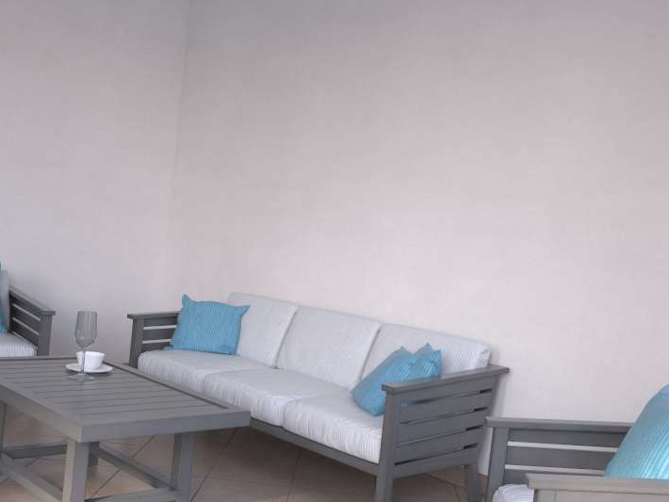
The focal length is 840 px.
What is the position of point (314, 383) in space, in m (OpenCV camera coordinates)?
(-0.10, 0.69, 4.30)

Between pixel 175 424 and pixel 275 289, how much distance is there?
234 cm

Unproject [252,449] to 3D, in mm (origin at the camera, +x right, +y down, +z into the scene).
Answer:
(-442, 1066, 4451)

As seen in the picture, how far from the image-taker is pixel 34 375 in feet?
11.6

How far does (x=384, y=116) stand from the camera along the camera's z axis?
15.4 feet

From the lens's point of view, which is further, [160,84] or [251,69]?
[160,84]

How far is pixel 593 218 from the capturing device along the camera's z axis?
373 centimetres

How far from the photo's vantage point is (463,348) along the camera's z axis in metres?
3.95

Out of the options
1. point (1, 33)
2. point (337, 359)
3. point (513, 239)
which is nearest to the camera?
point (513, 239)

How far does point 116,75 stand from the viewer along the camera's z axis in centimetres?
587

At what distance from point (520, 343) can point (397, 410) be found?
84 cm

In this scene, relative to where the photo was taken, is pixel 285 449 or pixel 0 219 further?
pixel 0 219

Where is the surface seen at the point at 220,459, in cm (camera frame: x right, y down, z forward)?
(-58, 106, 421)

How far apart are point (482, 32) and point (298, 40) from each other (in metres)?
1.45

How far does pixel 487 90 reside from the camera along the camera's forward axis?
4.20 m

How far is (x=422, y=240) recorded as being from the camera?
4.44m

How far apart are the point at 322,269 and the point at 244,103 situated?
1.40 meters

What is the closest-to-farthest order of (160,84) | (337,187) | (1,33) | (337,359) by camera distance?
(337,359) → (337,187) → (1,33) → (160,84)

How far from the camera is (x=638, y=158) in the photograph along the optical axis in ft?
11.8

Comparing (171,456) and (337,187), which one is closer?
(171,456)

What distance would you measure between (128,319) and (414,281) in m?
2.54

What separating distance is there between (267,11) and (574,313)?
2.99m

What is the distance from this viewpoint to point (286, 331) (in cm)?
486
